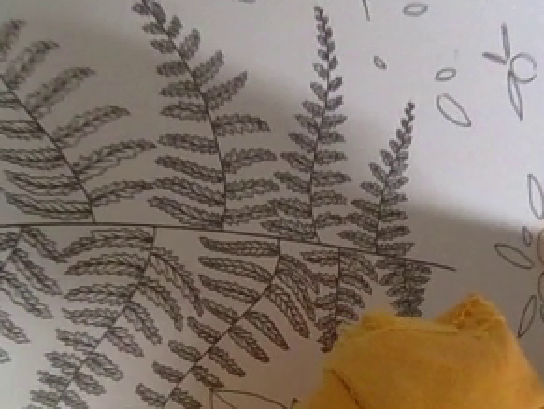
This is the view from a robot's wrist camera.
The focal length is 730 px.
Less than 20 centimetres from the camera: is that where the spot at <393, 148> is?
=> Yes
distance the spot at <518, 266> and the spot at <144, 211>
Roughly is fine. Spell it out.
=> Eight centimetres
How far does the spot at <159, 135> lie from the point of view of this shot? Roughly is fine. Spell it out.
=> Fourteen centimetres
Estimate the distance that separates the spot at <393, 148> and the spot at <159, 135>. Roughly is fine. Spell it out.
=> Five centimetres
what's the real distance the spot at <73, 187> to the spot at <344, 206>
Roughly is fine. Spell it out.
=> Five centimetres
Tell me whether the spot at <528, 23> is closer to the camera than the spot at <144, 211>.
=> No
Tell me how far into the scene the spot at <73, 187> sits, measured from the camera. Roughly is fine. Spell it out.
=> Fourteen centimetres
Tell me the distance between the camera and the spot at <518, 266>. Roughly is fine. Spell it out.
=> Sixteen centimetres
